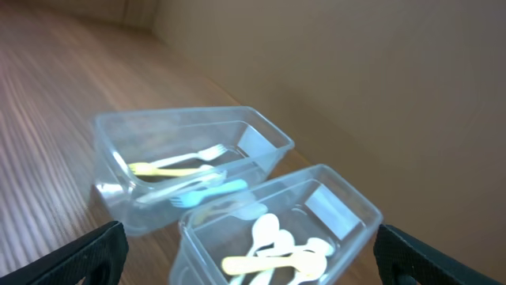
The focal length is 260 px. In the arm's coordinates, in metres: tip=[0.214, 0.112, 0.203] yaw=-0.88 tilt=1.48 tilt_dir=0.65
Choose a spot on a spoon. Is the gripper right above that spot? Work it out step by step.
Spoon: pixel (266, 226)
Going straight down, the gripper lands: below the image
Error right in the image ≈ 0.117 m
Error up in the image ≈ 0.206 m
Image right, in the arm's axes = (cos(yaw), sin(yaw)) = (cos(-0.88), sin(-0.88)) = (0.637, -0.771)
Image up, in the arm's axes = (-sin(yaw), cos(yaw)) = (0.771, 0.637)
Move = error right × image right + error up × image up = 0.117 × (0.637, -0.771) + 0.206 × (0.771, 0.637) = (0.233, 0.041) m
Target = tip + move = (0.214, 0.112) + (0.233, 0.041) = (0.447, 0.153) m
Distance to move = √(0.233² + 0.041²) = 0.237 m
Lined up (within 0.02 m)? 0.237 ≥ 0.02, so no
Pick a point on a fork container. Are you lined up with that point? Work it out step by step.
Fork container: pixel (150, 135)
Going straight down, the gripper lands: below the image
Error right in the image ≈ -0.091 m
Error up in the image ≈ 0.275 m
Image right, in the arm's axes = (cos(yaw), sin(yaw)) = (cos(-0.88), sin(-0.88)) = (0.637, -0.771)
Image up, in the arm's axes = (-sin(yaw), cos(yaw)) = (0.771, 0.637)
Move = error right × image right + error up × image up = -0.091 × (0.637, -0.771) + 0.275 × (0.771, 0.637) = (0.154, 0.245) m
Target = tip + move = (0.214, 0.112) + (0.154, 0.245) = (0.368, 0.357) m
Distance to move = √(0.154² + 0.245²) = 0.289 m
Lined up (within 0.02 m)? 0.289 ≥ 0.02, so no
